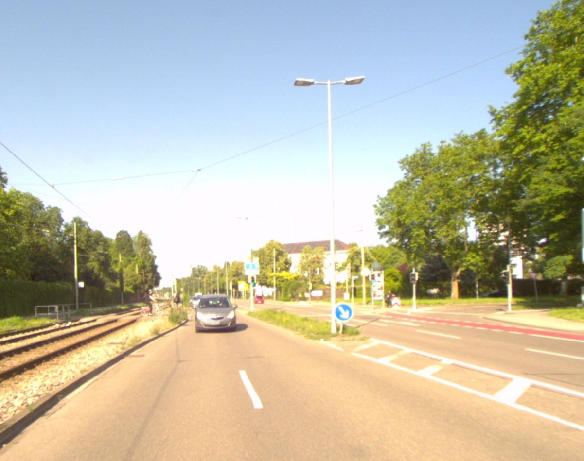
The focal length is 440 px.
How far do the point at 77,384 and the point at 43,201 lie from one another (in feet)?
164

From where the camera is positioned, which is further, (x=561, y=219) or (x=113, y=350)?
(x=561, y=219)

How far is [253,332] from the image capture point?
59.2 feet

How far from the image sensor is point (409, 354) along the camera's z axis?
11574mm

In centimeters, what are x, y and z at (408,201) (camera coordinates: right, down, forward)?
(1285, -303, 5707)

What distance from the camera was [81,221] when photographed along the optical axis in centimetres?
5175

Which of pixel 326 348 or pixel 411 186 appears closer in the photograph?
pixel 326 348

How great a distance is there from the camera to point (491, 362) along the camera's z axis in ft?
34.7

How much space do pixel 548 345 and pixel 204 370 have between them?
1054 centimetres

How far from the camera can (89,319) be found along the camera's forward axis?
29.2 meters

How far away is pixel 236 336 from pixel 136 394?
982 centimetres

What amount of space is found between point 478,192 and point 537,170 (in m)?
24.3

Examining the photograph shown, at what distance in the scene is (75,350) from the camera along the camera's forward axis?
1263 cm

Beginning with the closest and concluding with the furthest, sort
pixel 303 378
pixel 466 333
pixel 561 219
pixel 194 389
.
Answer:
pixel 194 389
pixel 303 378
pixel 466 333
pixel 561 219

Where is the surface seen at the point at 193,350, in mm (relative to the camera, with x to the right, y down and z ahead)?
(-3089, 3649, 12922)

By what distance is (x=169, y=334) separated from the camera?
17805 mm

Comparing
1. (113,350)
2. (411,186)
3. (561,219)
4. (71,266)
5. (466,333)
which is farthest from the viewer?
(411,186)

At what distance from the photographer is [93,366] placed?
9.51 meters

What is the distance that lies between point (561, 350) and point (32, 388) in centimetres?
1321

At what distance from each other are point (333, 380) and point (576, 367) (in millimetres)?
5383

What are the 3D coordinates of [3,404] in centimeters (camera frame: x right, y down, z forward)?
(-452, 268, 590)

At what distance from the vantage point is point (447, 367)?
9.63m

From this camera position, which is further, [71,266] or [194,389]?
[71,266]
